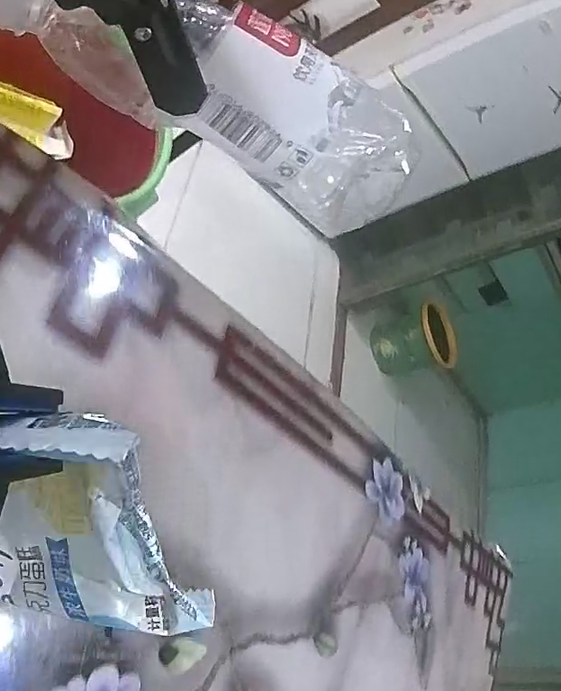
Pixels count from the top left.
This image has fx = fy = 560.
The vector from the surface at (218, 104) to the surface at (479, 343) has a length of 2.43 metres.
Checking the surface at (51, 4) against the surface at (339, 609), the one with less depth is the surface at (51, 4).
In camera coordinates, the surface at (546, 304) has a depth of 2.09 metres.
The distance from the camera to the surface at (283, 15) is 1.84 metres.
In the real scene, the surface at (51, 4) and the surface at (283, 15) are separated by 2.03 metres, point to point.
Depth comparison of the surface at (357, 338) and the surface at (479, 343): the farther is the surface at (479, 343).
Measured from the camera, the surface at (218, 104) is 0.18 metres away.
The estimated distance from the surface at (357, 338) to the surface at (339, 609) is 1.70 metres.
